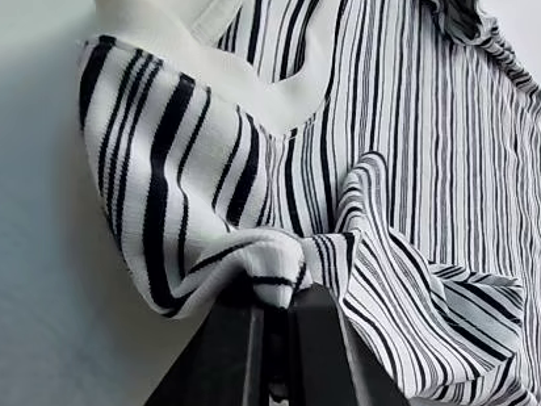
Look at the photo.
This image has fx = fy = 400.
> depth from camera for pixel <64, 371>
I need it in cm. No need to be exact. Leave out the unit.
9
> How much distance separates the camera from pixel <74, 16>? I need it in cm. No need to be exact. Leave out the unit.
13
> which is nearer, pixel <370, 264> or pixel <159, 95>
pixel <159, 95>
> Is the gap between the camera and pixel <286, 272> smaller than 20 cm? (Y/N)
Y.
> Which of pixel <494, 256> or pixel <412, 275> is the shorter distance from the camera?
pixel <412, 275>
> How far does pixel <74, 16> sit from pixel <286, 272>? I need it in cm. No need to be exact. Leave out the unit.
10
